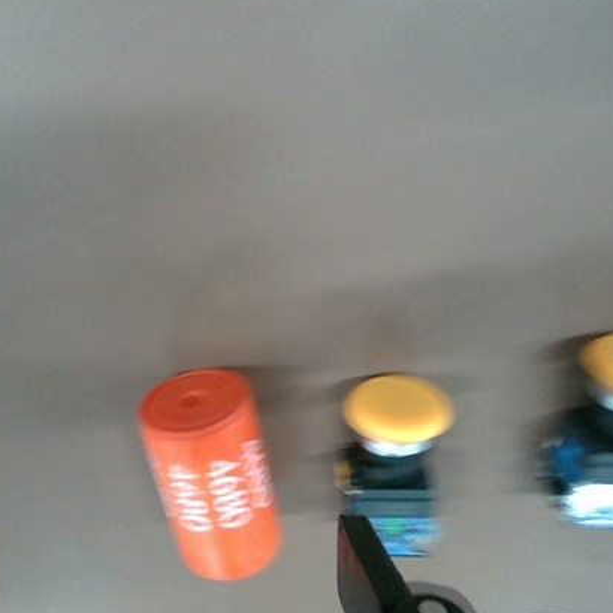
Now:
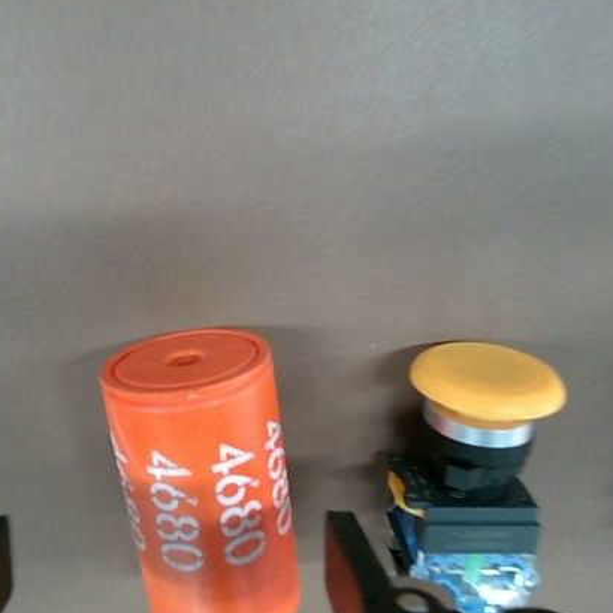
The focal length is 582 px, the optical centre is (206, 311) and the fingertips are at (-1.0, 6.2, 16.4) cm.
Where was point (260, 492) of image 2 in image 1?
[246, 484]
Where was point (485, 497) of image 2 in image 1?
[397, 483]
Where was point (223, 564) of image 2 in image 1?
[223, 527]
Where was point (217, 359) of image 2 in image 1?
[212, 402]
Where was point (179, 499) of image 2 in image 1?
[191, 491]
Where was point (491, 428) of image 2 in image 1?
[396, 445]
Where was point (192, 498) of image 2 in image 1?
[199, 490]
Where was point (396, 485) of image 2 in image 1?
[340, 471]
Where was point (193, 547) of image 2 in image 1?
[202, 517]
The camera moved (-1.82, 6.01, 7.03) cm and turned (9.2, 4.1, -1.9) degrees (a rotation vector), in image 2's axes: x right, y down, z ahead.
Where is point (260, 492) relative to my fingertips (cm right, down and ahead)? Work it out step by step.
Match in image 1: (246, 484)
Lens distortion: small
With the camera's turn undone = (246, 484) rotated by (-9.2, -4.1, 1.9) degrees = (198, 592)
Parallax in y = 592 - 492 = 100 px
Pixels from centre = 592 - 311 = 281 px
Depth = (focal length · move down - pixels from centre · move ahead) / parallax = (582 · 6.01 - 281 · 7.03) / 100 = (3497.82 - 1975.43) / 100 = 1522.39 / 100 = 15.2 cm
Right of the camera = (x - centre x) · depth / focal length = (260 - 206) · 15.2 / 582 = 1.4 cm
Down from the camera = (y - centre y) · depth / focal length = (492 - 311) · 15.2 / 582 = 4.7 cm
From the fingertips = (right, down, depth) - fingertips = (1.4, 4.7, 15.2) - (-1.0, 6.2, 16.4) = (2.4, -1.5, -1.2) cm
If I closed now, would that point be between the fingertips? maybe
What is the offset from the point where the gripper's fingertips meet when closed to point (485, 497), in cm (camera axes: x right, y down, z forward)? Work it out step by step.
Match in image 1: (397, 483)
Lens distortion: small
With the camera's turn undone = (397, 483) rotated by (-9.2, -4.1, 1.9) degrees = (355, 592)
Parallax in x = 355 - 485 = -130 px
Pixels from centre = 355 - 206 = 149 px
Depth = (focal length · move right - pixels from centre · move ahead) / parallax = (582 · (-1.82) - 149 · 7.03) / (-130) = (-1059.24 - 1047.47) / (-130) = -2106.71 / (-130) = 16.2 cm
Right of the camera = (x - centre x) · depth / focal length = (485 - 206) · 16.2 / 582 = 7.8 cm
Down from the camera = (y - centre y) · depth / focal length = (497 - 311) · 16.2 / 582 = 5.2 cm
From the fingertips = (right, down, depth) - fingertips = (7.8, 5.2, 16.2) - (-1.0, 6.2, 16.4) = (8.8, -1.0, -0.2) cm
If I closed now, would that point be between the fingertips? no
